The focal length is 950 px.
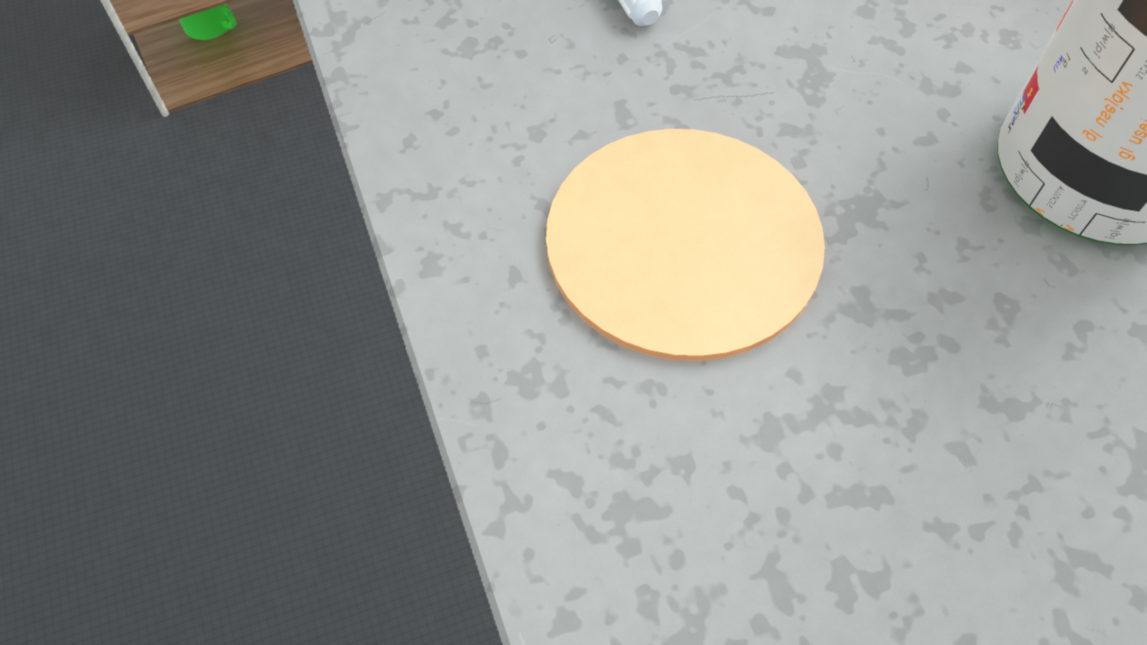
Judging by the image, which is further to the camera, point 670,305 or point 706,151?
point 706,151

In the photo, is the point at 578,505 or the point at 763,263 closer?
the point at 578,505

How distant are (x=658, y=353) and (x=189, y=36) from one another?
1.60 m

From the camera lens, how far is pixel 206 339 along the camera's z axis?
4.470 ft

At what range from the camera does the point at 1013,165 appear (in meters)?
0.35

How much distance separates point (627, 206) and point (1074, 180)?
0.497 ft

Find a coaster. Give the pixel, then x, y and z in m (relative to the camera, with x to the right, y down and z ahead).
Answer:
(685, 245), at (0.039, -0.027, 0.337)

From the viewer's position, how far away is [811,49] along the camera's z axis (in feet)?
1.28

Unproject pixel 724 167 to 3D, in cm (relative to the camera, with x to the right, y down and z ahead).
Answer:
(5.6, -5.7, 35.5)

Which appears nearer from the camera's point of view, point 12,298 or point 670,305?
point 670,305

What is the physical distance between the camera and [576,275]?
0.33m

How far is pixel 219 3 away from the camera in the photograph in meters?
1.47

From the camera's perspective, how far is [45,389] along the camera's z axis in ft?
4.34

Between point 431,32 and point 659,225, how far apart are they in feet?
0.45

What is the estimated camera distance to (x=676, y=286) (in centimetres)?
32.8

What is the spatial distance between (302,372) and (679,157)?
42.21 inches

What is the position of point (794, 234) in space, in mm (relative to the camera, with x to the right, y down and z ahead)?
(78, -31, 339)

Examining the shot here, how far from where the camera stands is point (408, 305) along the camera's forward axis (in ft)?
1.08
